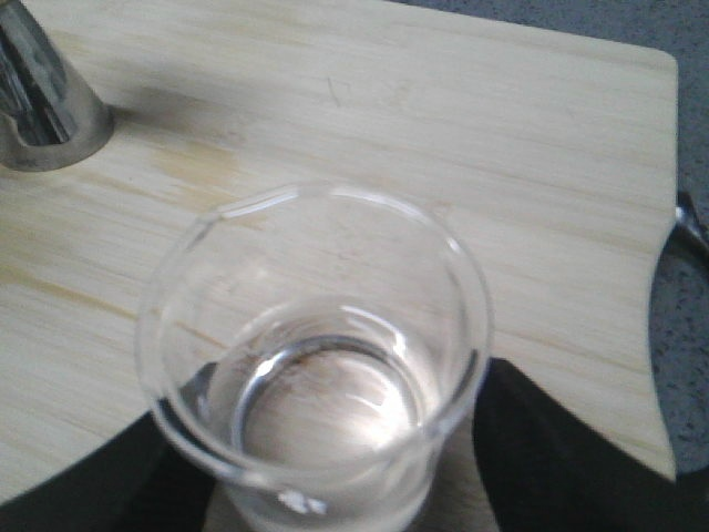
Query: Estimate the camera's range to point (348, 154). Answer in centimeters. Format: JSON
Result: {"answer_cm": 18.1}
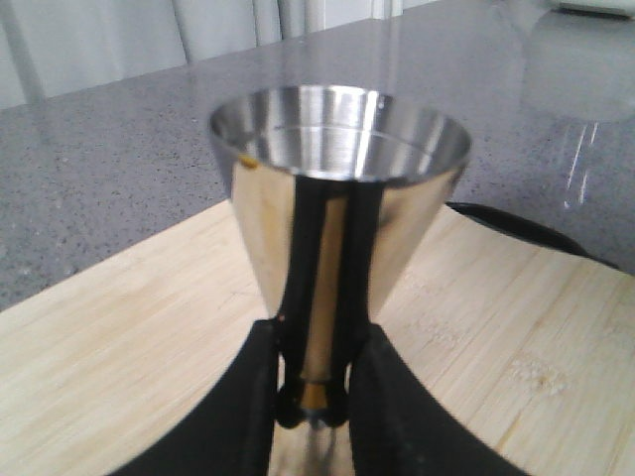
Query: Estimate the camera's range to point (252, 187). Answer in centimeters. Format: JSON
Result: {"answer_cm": 7.4}
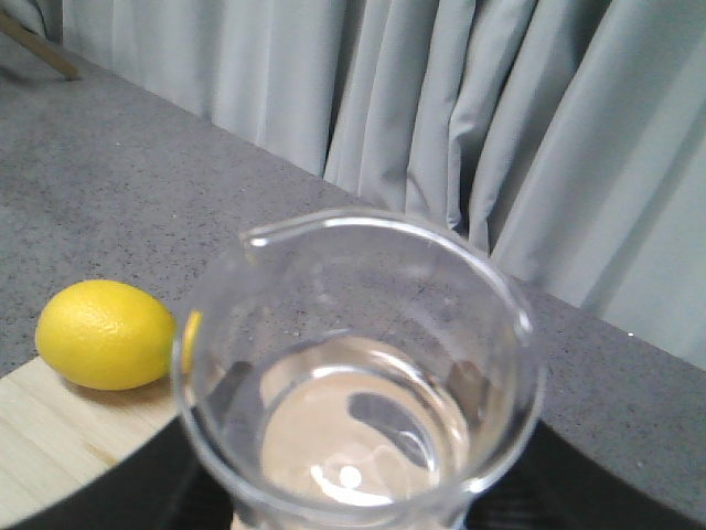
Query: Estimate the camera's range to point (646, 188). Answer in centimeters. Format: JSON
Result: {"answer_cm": 51.1}
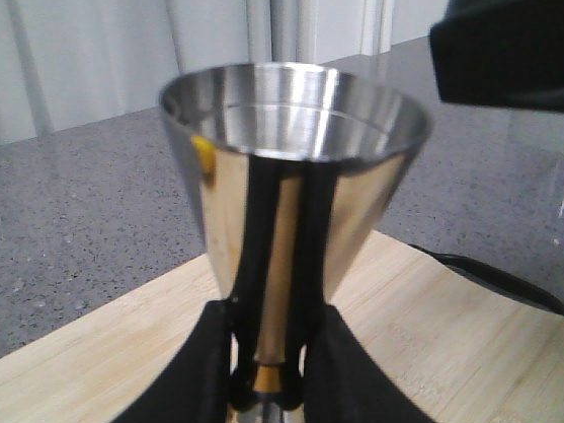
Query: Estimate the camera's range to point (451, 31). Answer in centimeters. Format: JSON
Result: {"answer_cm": 12.3}
